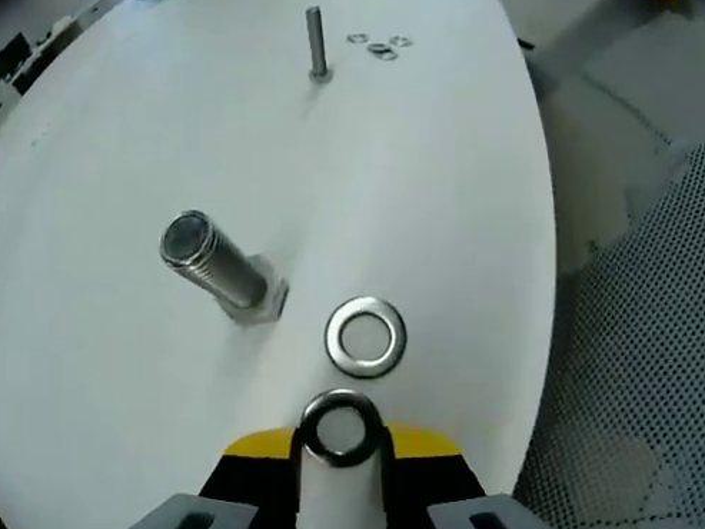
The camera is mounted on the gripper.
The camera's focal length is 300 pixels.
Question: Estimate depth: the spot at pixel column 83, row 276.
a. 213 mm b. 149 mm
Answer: b

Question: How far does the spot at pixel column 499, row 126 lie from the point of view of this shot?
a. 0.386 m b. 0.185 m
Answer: b

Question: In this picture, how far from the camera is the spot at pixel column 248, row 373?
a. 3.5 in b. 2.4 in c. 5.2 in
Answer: c

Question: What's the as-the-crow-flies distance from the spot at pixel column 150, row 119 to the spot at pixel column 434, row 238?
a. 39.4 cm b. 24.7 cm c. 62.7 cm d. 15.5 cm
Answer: b

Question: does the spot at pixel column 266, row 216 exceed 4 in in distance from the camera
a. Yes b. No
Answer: a

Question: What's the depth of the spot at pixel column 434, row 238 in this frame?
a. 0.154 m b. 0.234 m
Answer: a

